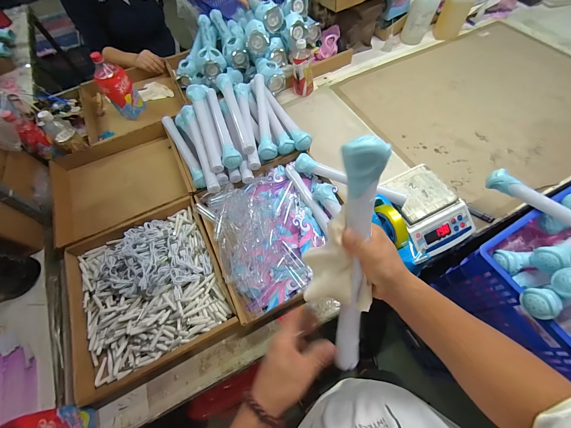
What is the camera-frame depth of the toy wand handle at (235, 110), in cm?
75.2
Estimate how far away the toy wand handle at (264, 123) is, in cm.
77.6
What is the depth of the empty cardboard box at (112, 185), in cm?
81.3
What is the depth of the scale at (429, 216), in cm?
66.5
